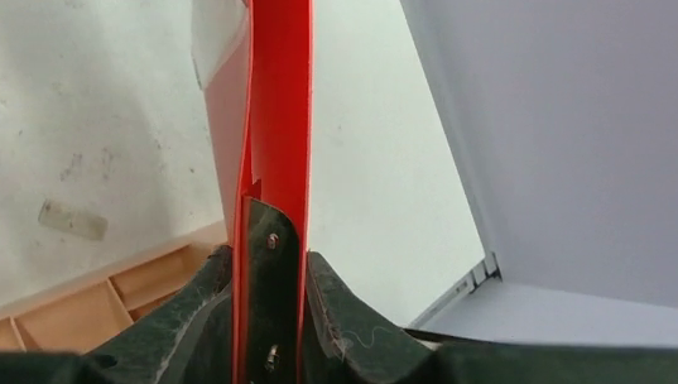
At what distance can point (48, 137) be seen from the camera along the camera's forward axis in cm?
45.7

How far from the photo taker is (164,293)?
0.464 m

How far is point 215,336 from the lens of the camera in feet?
0.281

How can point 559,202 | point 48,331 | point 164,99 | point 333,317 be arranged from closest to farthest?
point 333,317, point 48,331, point 164,99, point 559,202

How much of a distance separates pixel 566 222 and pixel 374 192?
262 mm

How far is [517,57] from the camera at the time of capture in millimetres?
693

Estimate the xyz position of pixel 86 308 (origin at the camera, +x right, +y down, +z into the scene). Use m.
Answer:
(-0.218, 0.101, 0.451)

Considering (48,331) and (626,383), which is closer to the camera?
(626,383)

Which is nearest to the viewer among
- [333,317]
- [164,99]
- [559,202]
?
[333,317]

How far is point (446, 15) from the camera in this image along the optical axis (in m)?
0.735

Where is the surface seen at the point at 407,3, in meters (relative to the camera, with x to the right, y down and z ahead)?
(0.088, -0.250, 0.740)

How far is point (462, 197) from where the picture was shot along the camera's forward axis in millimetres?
805

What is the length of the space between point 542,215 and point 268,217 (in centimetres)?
73.4

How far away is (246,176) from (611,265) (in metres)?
0.740

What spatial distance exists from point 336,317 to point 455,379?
0.062 m

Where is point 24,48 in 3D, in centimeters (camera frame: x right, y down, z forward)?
(-27.1, -12.4, 44.5)

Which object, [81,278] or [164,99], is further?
[164,99]

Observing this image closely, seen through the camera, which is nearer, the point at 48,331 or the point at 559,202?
the point at 48,331

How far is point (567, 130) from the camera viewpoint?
69.1cm

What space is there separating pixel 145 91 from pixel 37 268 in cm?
19.1

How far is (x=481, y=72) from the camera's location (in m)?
0.736

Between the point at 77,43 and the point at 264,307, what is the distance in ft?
1.524

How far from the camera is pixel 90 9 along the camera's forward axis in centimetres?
48.0
